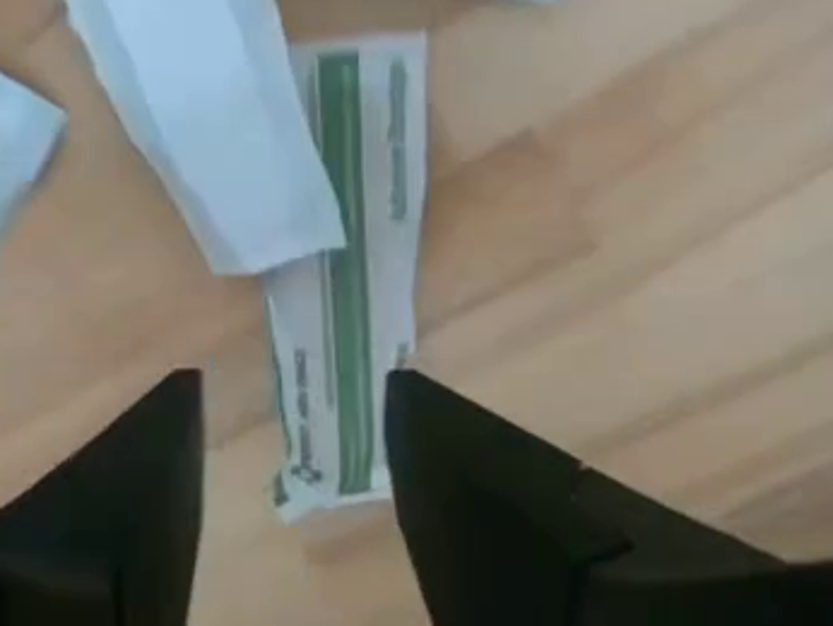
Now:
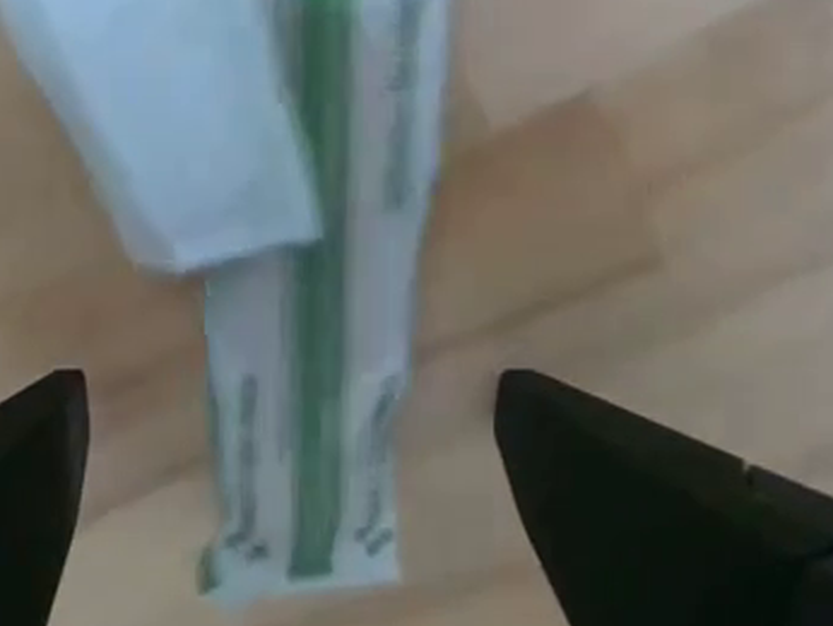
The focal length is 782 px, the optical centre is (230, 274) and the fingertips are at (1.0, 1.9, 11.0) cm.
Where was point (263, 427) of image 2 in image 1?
[313, 385]
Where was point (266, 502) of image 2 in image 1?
[318, 439]
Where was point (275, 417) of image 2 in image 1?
[323, 376]
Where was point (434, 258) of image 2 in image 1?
[429, 254]
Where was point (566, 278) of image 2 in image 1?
[525, 262]
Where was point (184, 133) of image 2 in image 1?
[247, 178]
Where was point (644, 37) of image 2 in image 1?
[565, 90]
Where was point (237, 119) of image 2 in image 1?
[282, 171]
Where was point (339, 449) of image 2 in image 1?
[370, 397]
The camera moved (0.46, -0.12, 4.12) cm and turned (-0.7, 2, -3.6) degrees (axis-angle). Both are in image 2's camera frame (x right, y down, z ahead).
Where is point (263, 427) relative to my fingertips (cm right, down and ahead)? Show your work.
Match in image 1: (313, 385)
Lens distortion: small
With the camera's turn undone = (313, 385) rotated by (0.7, -2, 3.6) degrees = (279, 379)
Parallax in y = 379 - 427 = -48 px
Pixels from centre = 379 - 274 = 105 px
Depth = (focal length × move down - pixels from centre × move ahead) / parallax = (782 × (-0.12) - 105 × 4.12) / (-48) = (-93.84 - 432.6) / (-48) = -526.44 / (-48) = 11.0 cm
Right of the camera = (x - centre x) × depth / focal length = (263 - 230) × 11.0 / 782 = 0.5 cm
Down from the camera = (y - centre y) × depth / focal length = (427 - 274) × 11.0 / 782 = 2.2 cm
From the fingertips = (right, down, depth) - fingertips = (0.5, 2.2, 11.0) - (1.0, 1.9, 11.0) = (-0.5, 0.3, 0.0) cm
Between the fingers? yes
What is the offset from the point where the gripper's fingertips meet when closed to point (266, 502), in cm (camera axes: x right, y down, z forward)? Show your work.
Match in image 1: (318, 439)
Lens distortion: small
With the camera's turn undone = (318, 439) rotated by (0.7, -2, 3.6) degrees = (280, 433)
Parallax in y = 433 - 502 = -69 px
Pixels from centre = 433 - 274 = 159 px
Depth = (focal length × move down - pixels from centre × move ahead) / parallax = (782 × (-0.12) - 159 × 4.12) / (-69) = (-93.84 - 655.08) / (-69) = -748.92 / (-69) = 10.9 cm
Right of the camera = (x - centre x) × depth / focal length = (266 - 230) × 10.9 / 782 = 0.5 cm
Down from the camera = (y - centre y) × depth / focal length = (502 - 274) × 10.9 / 782 = 3.2 cm
From the fingertips = (right, down, depth) - fingertips = (0.5, 3.2, 10.9) - (1.0, 1.9, 11.0) = (-0.5, 1.3, -0.1) cm
Between the fingers? maybe
